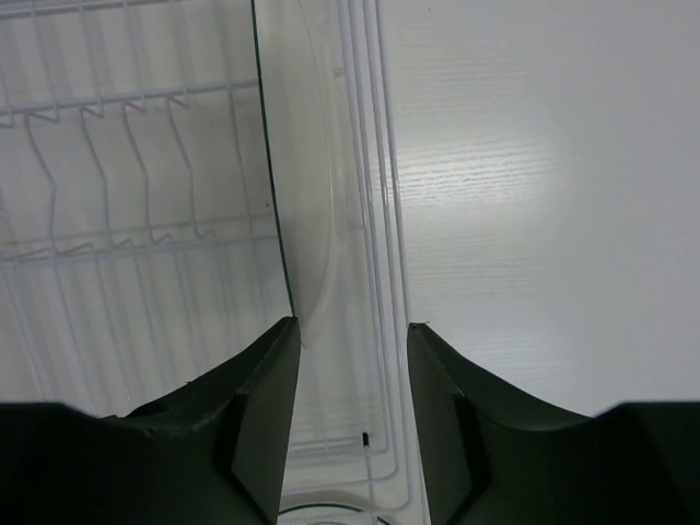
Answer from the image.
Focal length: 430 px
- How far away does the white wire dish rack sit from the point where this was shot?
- 327 millimeters.
